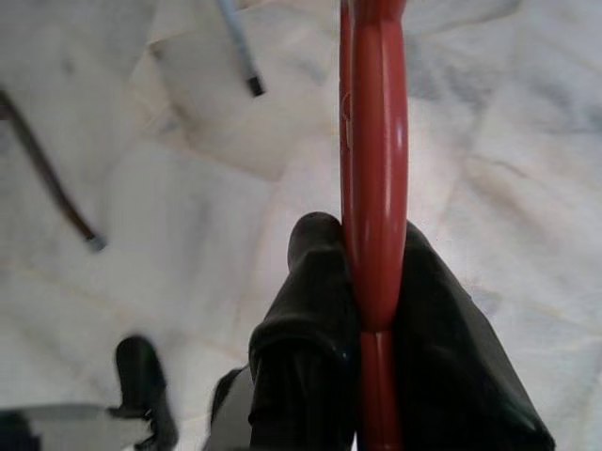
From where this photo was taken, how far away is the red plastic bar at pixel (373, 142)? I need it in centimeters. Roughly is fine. approx. 6 centimeters
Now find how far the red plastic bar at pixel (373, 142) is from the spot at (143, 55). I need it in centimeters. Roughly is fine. approx. 75 centimeters
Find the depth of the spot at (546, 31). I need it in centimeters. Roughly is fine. approx. 68 centimeters
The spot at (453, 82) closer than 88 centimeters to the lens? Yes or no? yes
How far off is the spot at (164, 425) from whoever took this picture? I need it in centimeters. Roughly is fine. approx. 56 centimeters
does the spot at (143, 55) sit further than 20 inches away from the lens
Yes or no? yes
